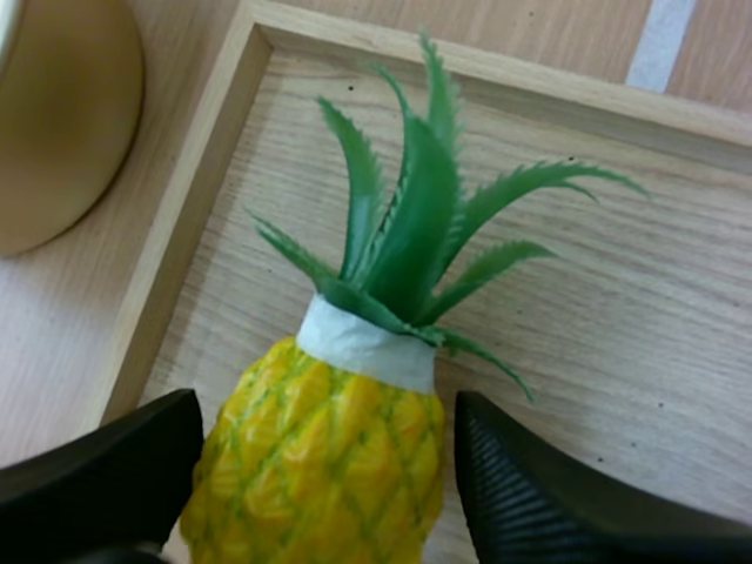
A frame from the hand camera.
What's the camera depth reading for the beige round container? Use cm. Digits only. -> 14.0
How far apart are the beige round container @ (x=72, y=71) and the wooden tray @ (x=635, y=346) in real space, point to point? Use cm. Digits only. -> 18.9
